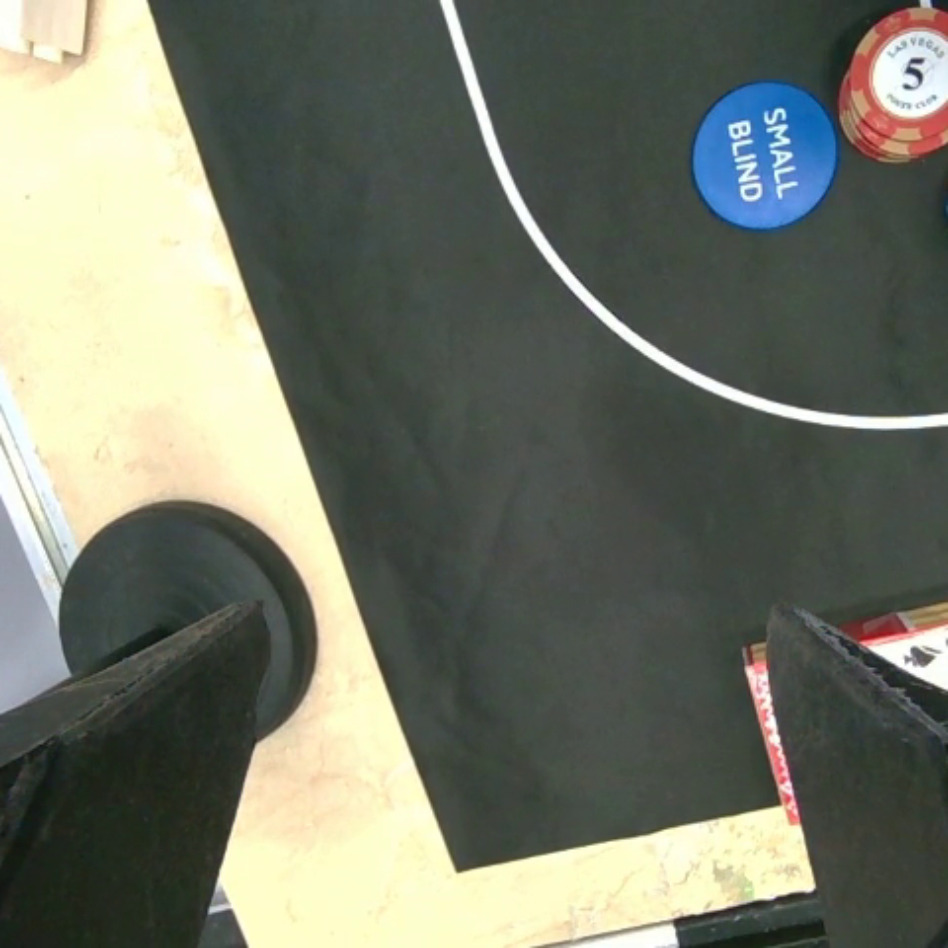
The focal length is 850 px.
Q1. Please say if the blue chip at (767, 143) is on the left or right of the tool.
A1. right

